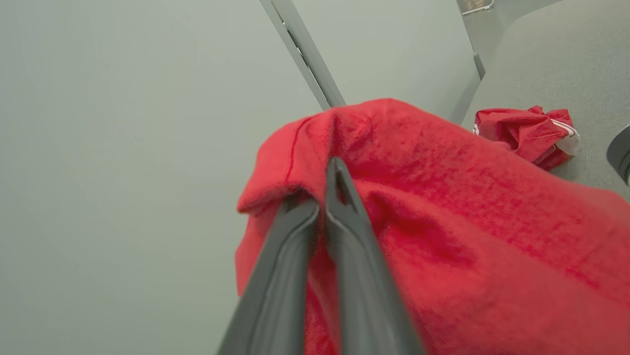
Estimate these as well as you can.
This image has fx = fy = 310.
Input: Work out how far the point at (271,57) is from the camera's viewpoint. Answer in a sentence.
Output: The point at (271,57) is at a depth of 24.7 inches.
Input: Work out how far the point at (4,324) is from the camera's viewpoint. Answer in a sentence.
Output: The point at (4,324) is at a depth of 14.1 inches.
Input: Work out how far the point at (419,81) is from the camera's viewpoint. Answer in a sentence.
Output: The point at (419,81) is at a depth of 40.5 inches.
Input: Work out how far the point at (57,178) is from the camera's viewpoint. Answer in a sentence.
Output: The point at (57,178) is at a depth of 15.4 inches.
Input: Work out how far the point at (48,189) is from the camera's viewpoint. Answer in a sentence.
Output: The point at (48,189) is at a depth of 15.1 inches.
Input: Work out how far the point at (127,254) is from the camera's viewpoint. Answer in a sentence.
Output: The point at (127,254) is at a depth of 17.8 inches.
